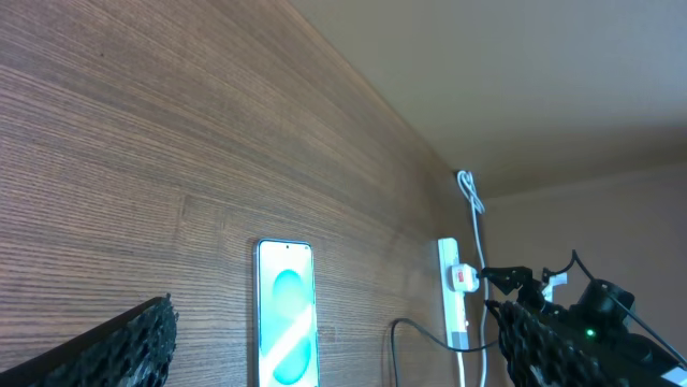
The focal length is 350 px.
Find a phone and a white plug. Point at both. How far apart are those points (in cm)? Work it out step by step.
Phone: pixel (287, 356), depth ≈ 29.0 cm
White plug: pixel (464, 273), depth ≈ 62.9 cm
Difference across the image ≈ 26.5 cm
Depth difference = 62.9 − 29.0 = 33.9 cm
Straight-line distance = √(difference across the image² + depth difference²) = √(26.5² + 33.9²) = 43.0 cm
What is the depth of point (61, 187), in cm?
19.2
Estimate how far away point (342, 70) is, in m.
0.506
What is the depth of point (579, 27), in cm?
46.8
